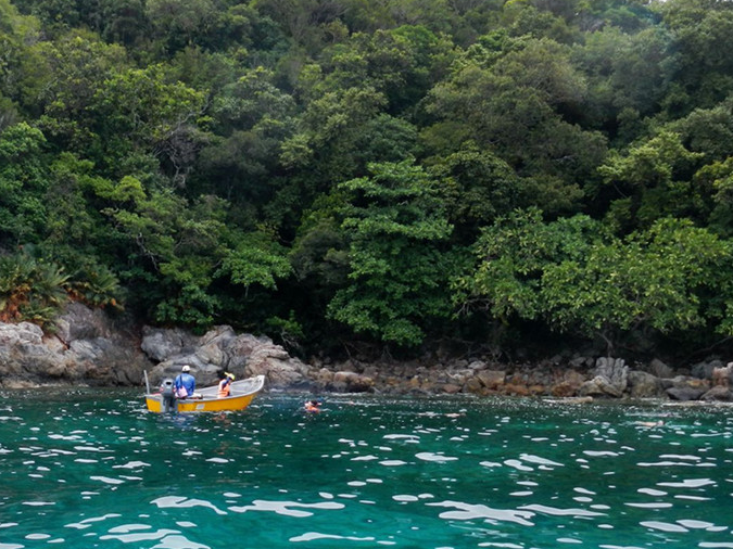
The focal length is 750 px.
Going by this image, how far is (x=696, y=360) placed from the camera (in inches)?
1510

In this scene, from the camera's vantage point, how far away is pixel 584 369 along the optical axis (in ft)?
123

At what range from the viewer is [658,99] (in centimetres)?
4363

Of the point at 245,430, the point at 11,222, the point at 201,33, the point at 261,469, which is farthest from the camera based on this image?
the point at 201,33

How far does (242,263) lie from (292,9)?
28874 mm

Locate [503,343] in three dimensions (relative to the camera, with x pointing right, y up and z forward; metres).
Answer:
(7.20, -3.67, 39.64)

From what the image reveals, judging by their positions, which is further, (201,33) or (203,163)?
(201,33)

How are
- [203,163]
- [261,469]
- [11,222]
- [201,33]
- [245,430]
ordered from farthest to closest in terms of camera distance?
[201,33] → [203,163] → [11,222] → [245,430] → [261,469]

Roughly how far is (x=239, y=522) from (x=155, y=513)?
1.24 meters

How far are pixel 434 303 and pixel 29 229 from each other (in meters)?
20.0

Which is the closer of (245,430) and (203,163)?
(245,430)

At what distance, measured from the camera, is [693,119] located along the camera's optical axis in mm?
38304

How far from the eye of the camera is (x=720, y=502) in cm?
1135

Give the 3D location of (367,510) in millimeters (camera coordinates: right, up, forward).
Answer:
(13, -3338, 10409)

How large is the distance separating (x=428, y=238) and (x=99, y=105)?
63.5ft

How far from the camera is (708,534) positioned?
9.44 m

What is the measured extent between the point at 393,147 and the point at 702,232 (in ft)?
53.0

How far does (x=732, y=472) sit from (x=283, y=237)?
32648 millimetres

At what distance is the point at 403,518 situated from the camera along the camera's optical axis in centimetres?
1002

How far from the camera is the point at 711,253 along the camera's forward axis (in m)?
34.4

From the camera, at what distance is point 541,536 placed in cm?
917

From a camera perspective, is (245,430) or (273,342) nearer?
(245,430)

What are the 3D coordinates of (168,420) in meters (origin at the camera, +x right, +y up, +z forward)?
(-5.63, -4.16, 20.90)
